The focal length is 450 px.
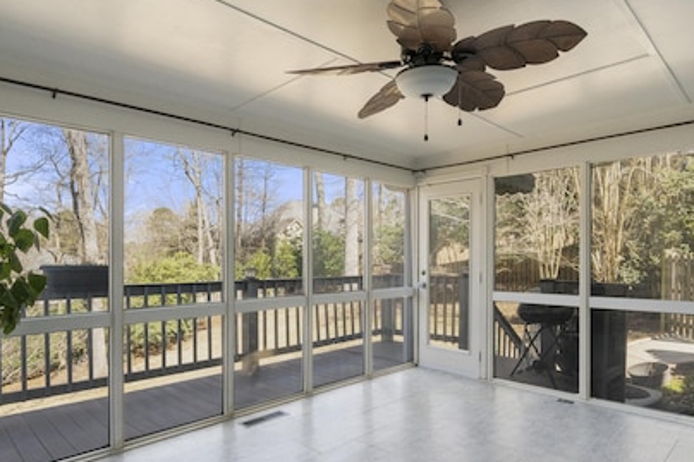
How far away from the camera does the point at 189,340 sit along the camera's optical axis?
4006 mm

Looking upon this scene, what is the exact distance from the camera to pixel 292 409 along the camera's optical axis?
3736 mm

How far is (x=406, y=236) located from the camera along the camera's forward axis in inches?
209

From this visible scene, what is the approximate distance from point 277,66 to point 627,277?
3292mm

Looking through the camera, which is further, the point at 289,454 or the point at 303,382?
the point at 303,382

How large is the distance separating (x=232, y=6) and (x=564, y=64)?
1899mm

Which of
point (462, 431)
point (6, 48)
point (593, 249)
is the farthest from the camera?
point (593, 249)

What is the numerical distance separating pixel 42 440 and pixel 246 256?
6.21 feet

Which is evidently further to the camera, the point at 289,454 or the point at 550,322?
the point at 550,322

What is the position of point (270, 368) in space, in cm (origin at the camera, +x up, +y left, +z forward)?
(-130, 72, 413)

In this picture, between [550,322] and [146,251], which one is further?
[550,322]

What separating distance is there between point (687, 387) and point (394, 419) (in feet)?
7.71

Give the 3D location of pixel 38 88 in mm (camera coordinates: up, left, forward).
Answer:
(845, 1853, 2764)

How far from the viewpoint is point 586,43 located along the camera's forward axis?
2.46 m

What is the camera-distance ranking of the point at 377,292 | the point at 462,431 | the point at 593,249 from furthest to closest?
the point at 377,292 > the point at 593,249 > the point at 462,431

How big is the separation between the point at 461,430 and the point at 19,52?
370cm

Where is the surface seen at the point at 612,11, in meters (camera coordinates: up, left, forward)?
(1.01, -1.23, 2.14)

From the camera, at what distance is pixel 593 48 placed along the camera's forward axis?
252cm

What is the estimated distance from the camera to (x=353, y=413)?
364cm

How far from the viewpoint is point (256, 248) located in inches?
154

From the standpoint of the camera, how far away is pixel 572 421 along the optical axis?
3.43 m

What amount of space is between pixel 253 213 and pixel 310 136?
91 cm

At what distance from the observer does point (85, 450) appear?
113 inches
